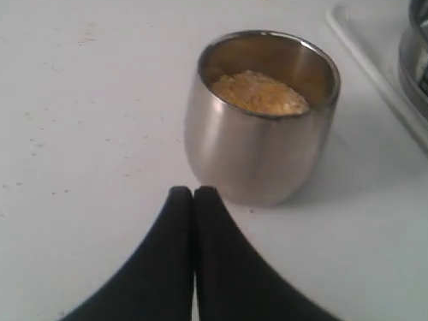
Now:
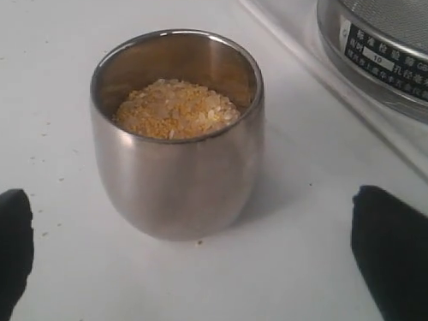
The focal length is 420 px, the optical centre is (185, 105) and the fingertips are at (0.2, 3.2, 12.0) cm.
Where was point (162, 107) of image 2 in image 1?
[246, 93]
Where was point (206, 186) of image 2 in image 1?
[272, 160]
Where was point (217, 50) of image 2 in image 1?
[305, 55]
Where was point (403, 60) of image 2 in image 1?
out of view
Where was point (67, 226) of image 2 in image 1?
[145, 173]
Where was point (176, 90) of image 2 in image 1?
[260, 82]
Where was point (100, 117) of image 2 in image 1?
[201, 84]
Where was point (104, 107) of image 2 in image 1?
[202, 80]
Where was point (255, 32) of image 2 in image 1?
[337, 52]
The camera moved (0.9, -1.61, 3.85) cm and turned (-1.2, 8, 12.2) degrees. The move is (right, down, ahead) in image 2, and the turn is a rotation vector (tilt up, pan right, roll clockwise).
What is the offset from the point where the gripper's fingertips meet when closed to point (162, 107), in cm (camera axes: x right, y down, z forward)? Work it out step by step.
Same point in image 1: (246, 93)
Lens distortion: small
Without the rotation = (246, 93) rotated by (1.2, -8, -12.2) degrees = (183, 78)
Parallax in y = 78 - 107 = -29 px
Pixels from centre = 78 - 105 = -27 px
Depth = (focal length * move down - pixels from centre * move ahead) / parallax = (420 * (-1.61) - (-27) * 3.85) / (-29) = (-676.2 - (-103.95)) / (-29) = -572.25 / (-29) = 19.7 cm
Right of the camera = (x - centre x) * depth / focal length = (162 - 185) * 19.7 / 420 = -1.1 cm
Down from the camera = (y - centre y) * depth / focal length = (107 - 105) * 19.7 / 420 = 0.1 cm
From the fingertips = (right, down, depth) - fingertips = (-1.1, 0.1, 19.7) - (0.2, 3.2, 12.0) = (-1.3, -3.1, 7.7) cm
Between the fingers? no
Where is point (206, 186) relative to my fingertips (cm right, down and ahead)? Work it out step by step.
Same point in image 1: (272, 160)
Lens distortion: small
Without the rotation = (272, 160) rotated by (1.2, -8, -12.2) degrees = (221, 137)
Parallax in y = 137 - 186 = -49 px
Pixels from centre = 137 - 105 = 32 px
Depth = (focal length * move down - pixels from centre * move ahead) / parallax = (420 * (-1.61) - 32 * 3.85) / (-49) = (-676.2 - 123.2) / (-49) = -799.4 / (-49) = 16.3 cm
Right of the camera = (x - centre x) * depth / focal length = (206 - 185) * 16.3 / 420 = 0.8 cm
Down from the camera = (y - centre y) * depth / focal length = (186 - 105) * 16.3 / 420 = 3.1 cm
From the fingertips = (right, down, depth) - fingertips = (0.8, 3.1, 16.3) - (0.2, 3.2, 12.0) = (0.6, -0.1, 4.3) cm
Between the fingers? no
